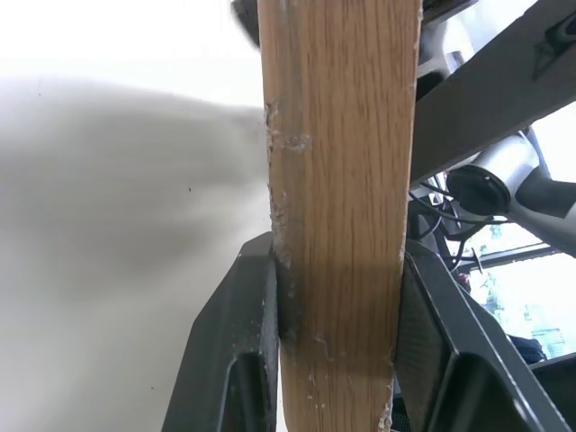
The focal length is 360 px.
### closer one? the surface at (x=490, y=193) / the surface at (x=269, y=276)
The surface at (x=269, y=276).

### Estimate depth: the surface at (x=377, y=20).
0.062 m.

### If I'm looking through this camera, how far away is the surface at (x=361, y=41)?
0.063 m.

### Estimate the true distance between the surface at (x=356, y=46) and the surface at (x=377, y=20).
0.005 m.

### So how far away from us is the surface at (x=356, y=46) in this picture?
0.063 m.

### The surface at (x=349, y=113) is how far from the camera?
0.065 m.

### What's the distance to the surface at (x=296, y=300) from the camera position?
0.075 m.

